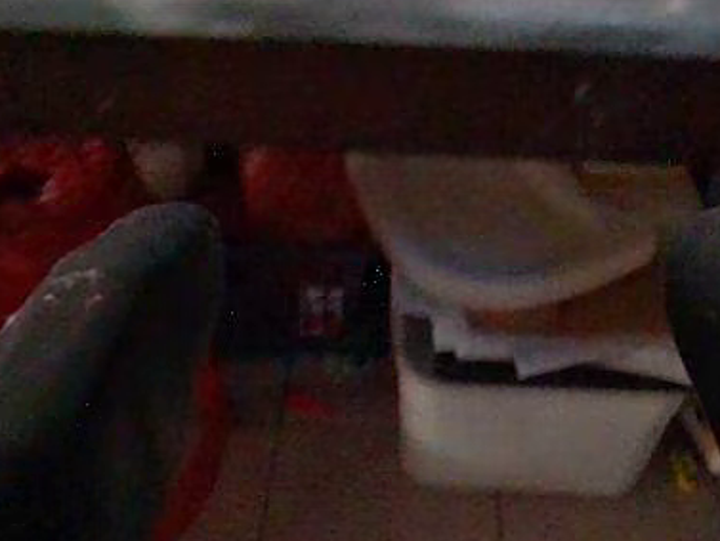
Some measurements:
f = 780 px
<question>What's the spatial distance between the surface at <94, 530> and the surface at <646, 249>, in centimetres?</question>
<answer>80.5 centimetres.</answer>
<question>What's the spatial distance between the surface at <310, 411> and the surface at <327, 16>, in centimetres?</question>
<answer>74.4 centimetres.</answer>
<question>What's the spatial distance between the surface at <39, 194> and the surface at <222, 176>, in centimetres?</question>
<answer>32.9 centimetres.</answer>
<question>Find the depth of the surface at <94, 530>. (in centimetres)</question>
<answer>7.0 centimetres.</answer>
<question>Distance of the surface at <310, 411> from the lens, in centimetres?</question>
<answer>99.3 centimetres.</answer>
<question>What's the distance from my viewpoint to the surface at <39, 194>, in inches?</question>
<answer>23.3 inches.</answer>
